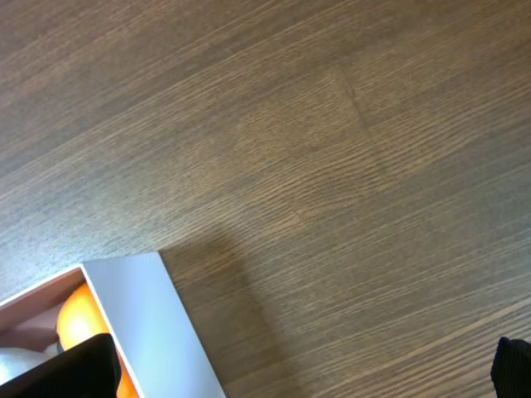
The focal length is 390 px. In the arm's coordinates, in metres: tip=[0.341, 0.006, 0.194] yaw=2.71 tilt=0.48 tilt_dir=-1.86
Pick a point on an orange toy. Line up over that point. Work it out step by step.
Orange toy: at (81, 324)
Where the gripper would land: (336, 268)
Gap right in the image ≈ -0.164 m
Gap up in the image ≈ -0.033 m
Image right, in the arm's axes = (cos(yaw), sin(yaw)) = (cos(2.71), sin(2.71)) = (-0.908, 0.418)
Image up, in the arm's axes = (-sin(yaw), cos(yaw)) = (-0.418, -0.908)
Move = gap right × image right + gap up × image up = -0.164 × (-0.908, 0.418) + (-0.033) × (-0.418, -0.908) = (0.163, -0.039) m
New position = tip + move = (0.341, 0.006) + (0.163, -0.039) = (0.504, -0.033) m
Distance to move = √(0.163² + (-0.039)²) = 0.168 m
Lined up before the move (within 0.02 m)? 0.168 ≥ 0.02, so no
